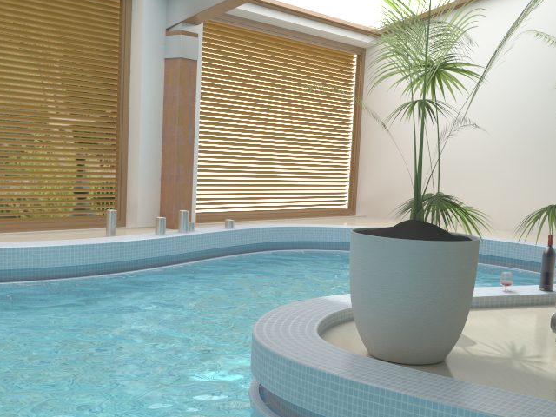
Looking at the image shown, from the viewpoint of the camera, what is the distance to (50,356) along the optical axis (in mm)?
4604

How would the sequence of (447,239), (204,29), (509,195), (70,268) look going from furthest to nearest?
(509,195) → (204,29) → (70,268) → (447,239)

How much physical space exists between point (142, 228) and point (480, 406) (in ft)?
24.2

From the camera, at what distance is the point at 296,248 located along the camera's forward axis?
10647 mm

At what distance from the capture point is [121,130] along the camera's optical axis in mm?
9875

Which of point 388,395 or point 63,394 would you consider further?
point 63,394

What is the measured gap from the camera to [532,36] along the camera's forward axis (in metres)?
12.0

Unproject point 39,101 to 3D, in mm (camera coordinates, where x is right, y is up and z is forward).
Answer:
(-2832, 1271, 9185)

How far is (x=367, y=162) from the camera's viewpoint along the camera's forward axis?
14.0 m

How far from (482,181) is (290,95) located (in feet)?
11.2

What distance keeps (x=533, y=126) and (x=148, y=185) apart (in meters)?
6.08

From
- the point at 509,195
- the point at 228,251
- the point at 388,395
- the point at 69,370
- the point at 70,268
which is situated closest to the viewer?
the point at 388,395

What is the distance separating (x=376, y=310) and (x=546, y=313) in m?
2.19

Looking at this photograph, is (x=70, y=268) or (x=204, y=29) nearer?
(x=70, y=268)

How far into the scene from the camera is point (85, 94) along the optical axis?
9.67m

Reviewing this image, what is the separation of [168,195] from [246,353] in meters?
5.38

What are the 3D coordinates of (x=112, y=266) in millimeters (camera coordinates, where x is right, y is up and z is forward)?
(-1693, -592, 7845)

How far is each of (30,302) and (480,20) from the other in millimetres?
9096

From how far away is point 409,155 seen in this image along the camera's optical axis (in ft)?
44.0

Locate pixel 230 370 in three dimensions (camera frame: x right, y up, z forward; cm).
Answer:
(-28, -96, 450)

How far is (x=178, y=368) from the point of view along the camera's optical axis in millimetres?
4482

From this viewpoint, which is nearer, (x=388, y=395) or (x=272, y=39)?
(x=388, y=395)

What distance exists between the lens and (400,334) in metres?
3.76
